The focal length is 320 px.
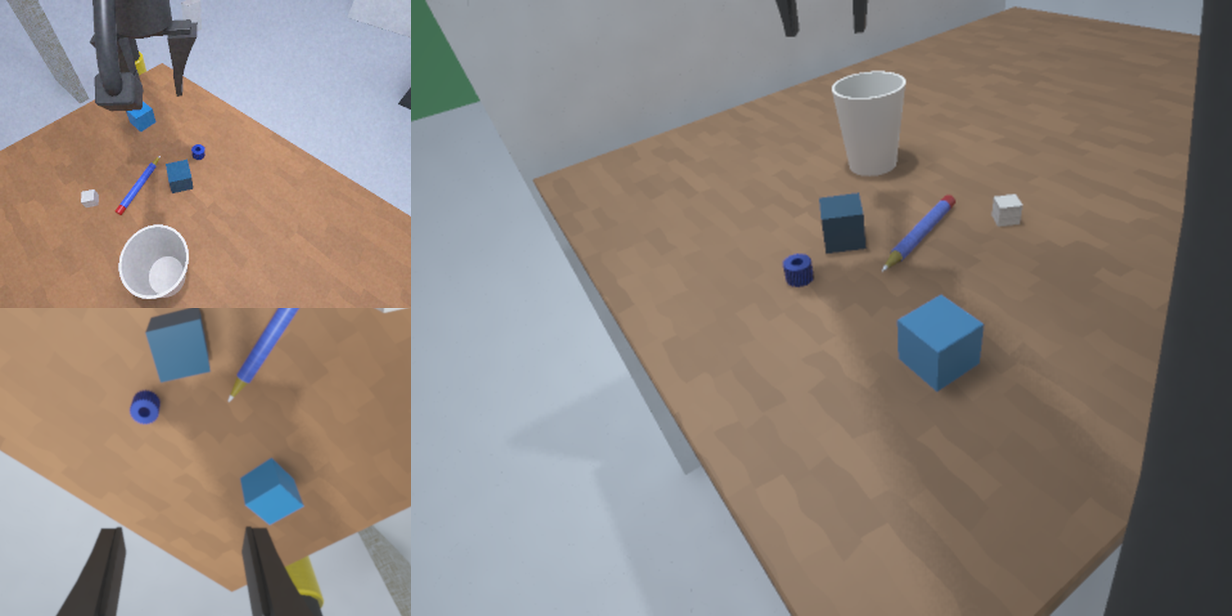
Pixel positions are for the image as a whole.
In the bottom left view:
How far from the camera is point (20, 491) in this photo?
5.149 feet

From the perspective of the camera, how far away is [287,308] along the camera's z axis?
0.260 meters

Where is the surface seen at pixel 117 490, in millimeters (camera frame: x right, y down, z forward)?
(-112, 36, 400)

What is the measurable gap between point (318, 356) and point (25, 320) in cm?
26.5

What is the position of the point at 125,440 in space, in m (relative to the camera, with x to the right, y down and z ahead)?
(-0.090, -0.024, 0.352)

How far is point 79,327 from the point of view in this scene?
0.273 metres

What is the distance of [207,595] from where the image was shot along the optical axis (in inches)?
87.37

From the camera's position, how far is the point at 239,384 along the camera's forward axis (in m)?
0.302

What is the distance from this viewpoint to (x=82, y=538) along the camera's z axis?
1809 mm

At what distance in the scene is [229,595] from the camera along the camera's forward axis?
2224 mm

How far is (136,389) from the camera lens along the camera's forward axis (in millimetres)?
314
